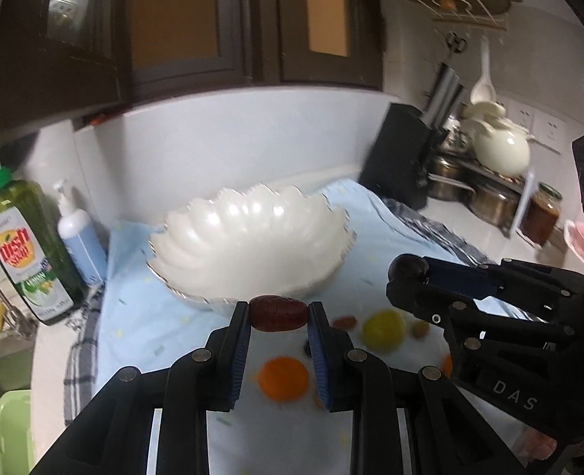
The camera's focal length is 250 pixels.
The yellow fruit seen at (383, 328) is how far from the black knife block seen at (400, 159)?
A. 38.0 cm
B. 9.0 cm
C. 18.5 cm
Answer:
A. 38.0 cm
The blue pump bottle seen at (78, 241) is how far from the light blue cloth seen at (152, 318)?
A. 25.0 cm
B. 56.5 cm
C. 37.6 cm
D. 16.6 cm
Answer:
D. 16.6 cm
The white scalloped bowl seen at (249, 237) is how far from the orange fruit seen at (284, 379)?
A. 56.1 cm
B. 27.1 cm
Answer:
B. 27.1 cm
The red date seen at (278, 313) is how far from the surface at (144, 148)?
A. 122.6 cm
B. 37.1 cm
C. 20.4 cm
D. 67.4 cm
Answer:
B. 37.1 cm
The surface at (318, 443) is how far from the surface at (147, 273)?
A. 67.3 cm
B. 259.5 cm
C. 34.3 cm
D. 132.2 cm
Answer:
C. 34.3 cm
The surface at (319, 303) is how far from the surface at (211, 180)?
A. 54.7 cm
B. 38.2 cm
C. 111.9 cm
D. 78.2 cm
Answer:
B. 38.2 cm
